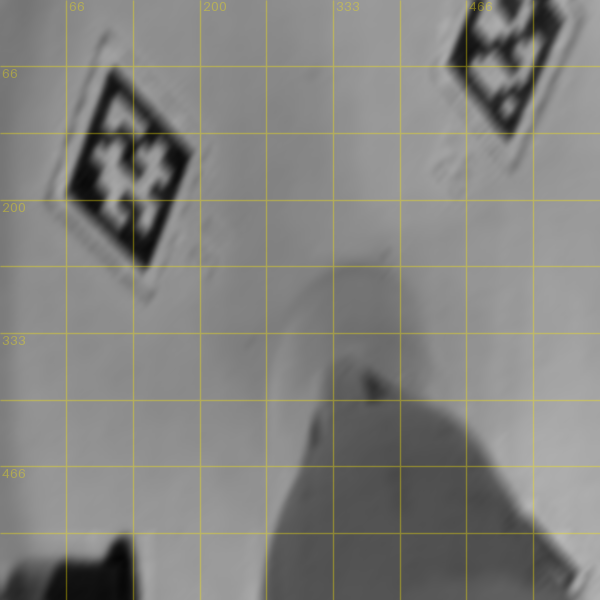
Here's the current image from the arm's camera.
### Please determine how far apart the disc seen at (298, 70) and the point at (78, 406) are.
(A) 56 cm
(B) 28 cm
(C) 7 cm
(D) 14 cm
C

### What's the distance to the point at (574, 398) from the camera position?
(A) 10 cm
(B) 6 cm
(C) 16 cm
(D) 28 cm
C

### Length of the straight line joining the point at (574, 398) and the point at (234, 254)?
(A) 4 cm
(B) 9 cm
B

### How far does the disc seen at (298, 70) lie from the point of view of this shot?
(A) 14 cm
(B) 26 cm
A

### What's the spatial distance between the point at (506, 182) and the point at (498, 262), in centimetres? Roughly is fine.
1 cm

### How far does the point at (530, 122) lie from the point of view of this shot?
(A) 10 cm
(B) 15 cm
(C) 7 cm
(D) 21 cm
B

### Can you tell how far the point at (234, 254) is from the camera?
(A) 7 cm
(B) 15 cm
B

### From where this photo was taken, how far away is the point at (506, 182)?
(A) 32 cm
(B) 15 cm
B

